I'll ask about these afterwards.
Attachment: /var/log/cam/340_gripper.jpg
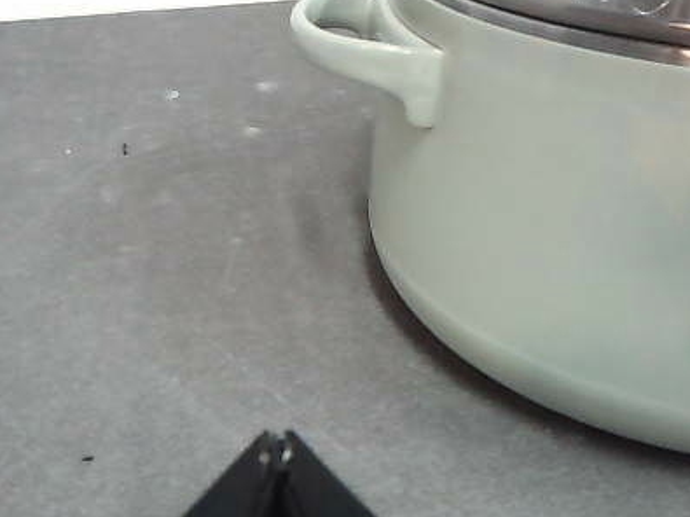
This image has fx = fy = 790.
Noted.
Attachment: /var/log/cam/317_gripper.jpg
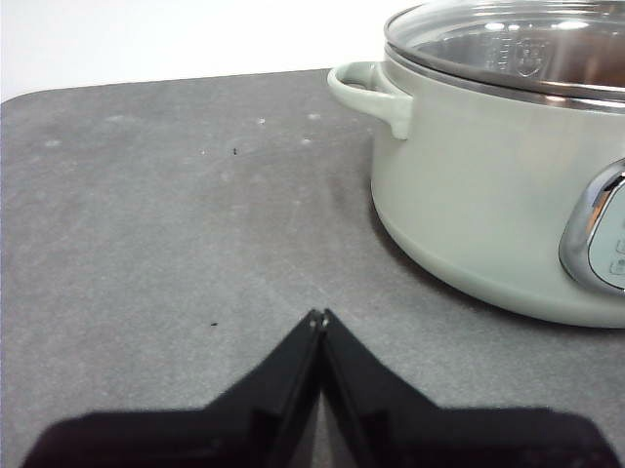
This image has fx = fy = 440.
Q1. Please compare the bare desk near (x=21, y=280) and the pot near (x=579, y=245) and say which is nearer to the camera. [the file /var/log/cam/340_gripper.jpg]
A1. The pot

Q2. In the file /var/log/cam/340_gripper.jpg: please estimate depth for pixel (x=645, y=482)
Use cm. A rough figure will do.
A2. Approximately 26 cm

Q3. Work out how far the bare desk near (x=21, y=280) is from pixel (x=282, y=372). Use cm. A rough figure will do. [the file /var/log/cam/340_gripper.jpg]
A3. Approximately 14 cm

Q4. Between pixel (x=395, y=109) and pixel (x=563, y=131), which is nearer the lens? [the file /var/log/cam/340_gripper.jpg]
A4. Pixel (x=563, y=131)

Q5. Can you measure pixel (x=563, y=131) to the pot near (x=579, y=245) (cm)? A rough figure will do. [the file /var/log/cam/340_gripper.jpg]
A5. Approximately 3 cm

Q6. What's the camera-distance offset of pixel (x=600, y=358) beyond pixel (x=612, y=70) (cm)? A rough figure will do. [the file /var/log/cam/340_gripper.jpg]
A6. Approximately 3 cm

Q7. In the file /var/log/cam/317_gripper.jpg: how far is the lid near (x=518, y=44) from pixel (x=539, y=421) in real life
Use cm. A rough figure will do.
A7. Approximately 36 cm

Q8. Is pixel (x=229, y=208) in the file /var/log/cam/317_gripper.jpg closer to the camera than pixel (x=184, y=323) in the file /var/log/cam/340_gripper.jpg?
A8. No

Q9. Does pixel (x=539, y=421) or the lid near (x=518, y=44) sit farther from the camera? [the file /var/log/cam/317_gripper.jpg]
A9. The lid near (x=518, y=44)

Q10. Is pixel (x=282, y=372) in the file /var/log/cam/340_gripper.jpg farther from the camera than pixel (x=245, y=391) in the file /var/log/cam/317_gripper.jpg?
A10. Yes

